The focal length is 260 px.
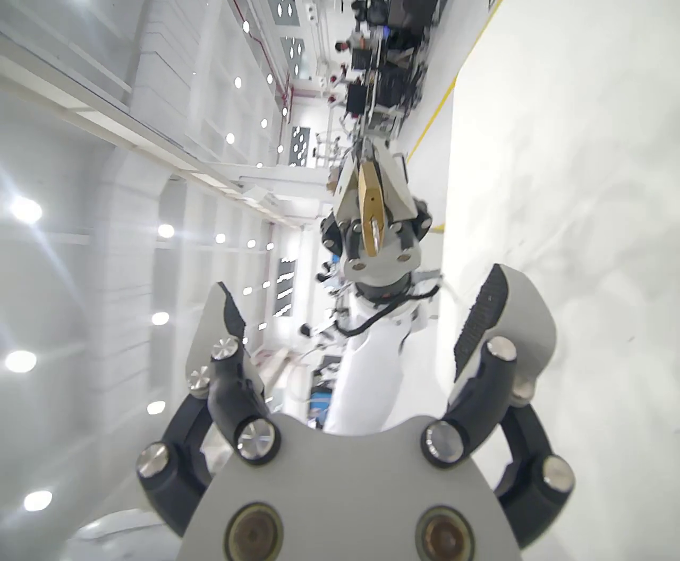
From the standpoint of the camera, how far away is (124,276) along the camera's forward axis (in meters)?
3.58

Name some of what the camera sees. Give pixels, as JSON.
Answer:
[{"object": "lock", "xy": [368, 194]}, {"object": "thin silver key", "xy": [374, 234]}]

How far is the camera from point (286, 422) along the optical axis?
2.68 inches

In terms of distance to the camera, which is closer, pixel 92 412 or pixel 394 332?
pixel 394 332

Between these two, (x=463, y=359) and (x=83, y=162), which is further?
(x=83, y=162)

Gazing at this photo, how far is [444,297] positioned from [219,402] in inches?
21.98

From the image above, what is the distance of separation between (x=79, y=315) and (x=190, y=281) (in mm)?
2028

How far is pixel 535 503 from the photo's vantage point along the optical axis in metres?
0.06

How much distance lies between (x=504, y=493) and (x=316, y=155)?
7.10m

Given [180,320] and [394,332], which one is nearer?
[394,332]

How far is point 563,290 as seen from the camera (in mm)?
266

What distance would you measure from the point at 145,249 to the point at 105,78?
2.44m

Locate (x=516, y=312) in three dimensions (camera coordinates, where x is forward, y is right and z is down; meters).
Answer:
(0.089, 0.062, 0.017)

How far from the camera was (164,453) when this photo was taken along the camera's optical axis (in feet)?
0.23

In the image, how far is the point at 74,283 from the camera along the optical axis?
3019 mm

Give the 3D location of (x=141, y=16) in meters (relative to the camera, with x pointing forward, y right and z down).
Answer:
(3.440, -3.154, -3.842)

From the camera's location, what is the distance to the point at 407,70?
4076mm

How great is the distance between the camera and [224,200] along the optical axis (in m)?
5.74
